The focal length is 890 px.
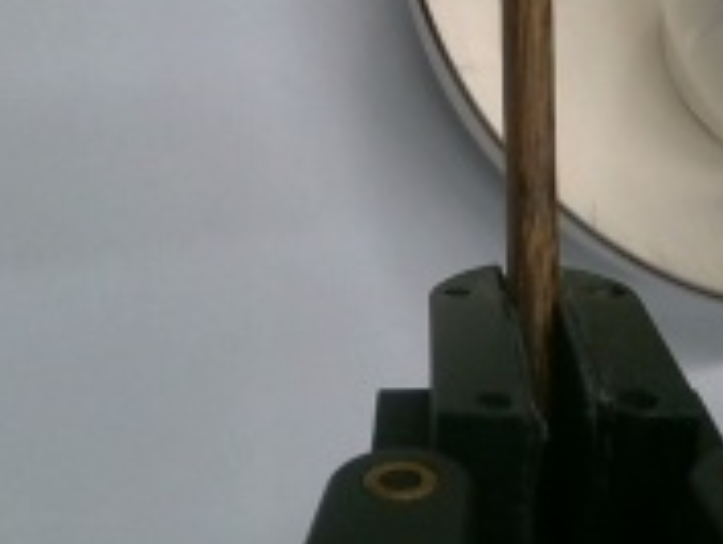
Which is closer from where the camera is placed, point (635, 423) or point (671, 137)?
point (635, 423)

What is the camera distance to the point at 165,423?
183mm

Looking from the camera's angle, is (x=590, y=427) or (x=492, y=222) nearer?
(x=590, y=427)

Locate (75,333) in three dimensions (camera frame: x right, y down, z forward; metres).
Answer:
(-0.057, 0.013, 0.183)

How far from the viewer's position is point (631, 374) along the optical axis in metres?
0.08

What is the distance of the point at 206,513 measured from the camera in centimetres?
17.9

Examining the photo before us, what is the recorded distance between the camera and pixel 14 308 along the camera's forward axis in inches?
7.10

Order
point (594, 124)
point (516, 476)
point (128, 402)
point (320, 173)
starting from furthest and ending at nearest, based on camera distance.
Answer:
1. point (594, 124)
2. point (320, 173)
3. point (128, 402)
4. point (516, 476)

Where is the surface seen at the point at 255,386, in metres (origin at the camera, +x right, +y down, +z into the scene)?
(-0.022, 0.025, 0.192)

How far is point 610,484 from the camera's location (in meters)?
0.08

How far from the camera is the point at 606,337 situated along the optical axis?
0.299ft

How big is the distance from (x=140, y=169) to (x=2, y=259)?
0.114 ft

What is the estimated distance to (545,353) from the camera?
96 millimetres

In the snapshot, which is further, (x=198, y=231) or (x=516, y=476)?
(x=198, y=231)

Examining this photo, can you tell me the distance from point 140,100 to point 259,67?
3.0 centimetres

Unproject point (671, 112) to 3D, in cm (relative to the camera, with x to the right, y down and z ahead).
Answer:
(8.8, -4.5, 24.8)

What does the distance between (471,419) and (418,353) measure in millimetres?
131

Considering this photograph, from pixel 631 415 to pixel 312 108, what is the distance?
15.5 centimetres

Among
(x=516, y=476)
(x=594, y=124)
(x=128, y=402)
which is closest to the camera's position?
(x=516, y=476)

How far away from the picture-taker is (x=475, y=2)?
0.23 m

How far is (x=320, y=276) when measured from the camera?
205 millimetres

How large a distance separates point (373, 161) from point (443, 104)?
0.03 m

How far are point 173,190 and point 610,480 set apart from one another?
142 millimetres
